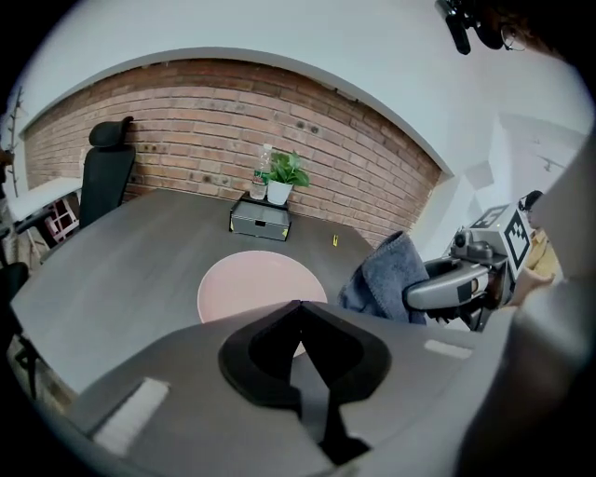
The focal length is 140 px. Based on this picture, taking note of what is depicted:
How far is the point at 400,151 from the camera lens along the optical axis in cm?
69.1

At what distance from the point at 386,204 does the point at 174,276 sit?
110.5 cm

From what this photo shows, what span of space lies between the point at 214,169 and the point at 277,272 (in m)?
0.606

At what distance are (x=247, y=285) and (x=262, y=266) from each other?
0.065 metres

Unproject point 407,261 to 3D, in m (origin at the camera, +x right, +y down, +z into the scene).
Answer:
(0.110, 0.029, 0.122)

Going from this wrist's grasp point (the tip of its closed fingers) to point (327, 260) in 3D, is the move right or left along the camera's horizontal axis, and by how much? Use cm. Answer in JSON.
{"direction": "right", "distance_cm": 8.8}

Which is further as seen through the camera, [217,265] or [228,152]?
[228,152]

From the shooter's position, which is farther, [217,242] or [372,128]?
[372,128]

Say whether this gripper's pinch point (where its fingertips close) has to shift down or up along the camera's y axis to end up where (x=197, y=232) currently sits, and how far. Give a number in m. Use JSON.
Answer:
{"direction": "up", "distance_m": 0.056}

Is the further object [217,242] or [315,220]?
[315,220]

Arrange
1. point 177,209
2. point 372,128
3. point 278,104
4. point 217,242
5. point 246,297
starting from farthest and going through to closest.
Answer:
point 372,128 → point 278,104 → point 177,209 → point 217,242 → point 246,297

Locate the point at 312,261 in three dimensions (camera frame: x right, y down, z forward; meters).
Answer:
(0.041, 0.092, 0.452)

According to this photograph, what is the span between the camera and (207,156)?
21.85 inches

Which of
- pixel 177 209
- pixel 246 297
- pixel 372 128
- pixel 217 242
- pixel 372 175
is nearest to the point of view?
pixel 246 297

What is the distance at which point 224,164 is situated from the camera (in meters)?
0.593

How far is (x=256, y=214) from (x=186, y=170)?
496 mm

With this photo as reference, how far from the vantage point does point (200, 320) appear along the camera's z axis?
0.627 ft

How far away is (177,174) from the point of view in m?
0.555

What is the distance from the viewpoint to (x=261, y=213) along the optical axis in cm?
49.7

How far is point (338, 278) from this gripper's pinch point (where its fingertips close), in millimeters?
338

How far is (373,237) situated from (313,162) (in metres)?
0.701

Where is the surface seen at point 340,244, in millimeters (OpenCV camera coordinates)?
(183, 51, 619)

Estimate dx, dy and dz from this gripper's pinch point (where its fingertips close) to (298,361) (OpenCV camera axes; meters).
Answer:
(-0.011, 0.164, 0.077)

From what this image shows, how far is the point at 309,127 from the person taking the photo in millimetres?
578

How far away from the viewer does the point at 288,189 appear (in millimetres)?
570

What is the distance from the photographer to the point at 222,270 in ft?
0.886

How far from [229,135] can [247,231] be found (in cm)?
47.9
